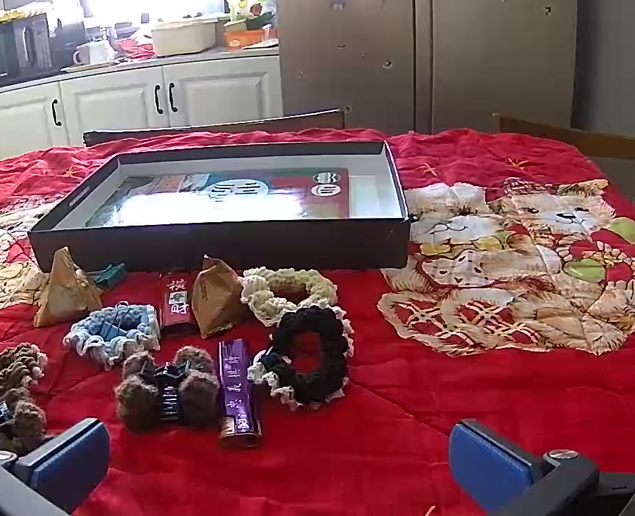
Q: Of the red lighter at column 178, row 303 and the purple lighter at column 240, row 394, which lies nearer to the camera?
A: The purple lighter.
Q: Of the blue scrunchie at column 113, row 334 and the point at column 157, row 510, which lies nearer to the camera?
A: The point at column 157, row 510.
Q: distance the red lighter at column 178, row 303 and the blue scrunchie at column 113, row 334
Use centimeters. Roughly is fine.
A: 5 centimeters.
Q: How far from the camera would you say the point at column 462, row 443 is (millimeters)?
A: 120 millimeters.
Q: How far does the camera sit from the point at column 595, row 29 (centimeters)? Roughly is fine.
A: 136 centimeters.
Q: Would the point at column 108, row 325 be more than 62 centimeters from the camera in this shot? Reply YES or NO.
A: NO.
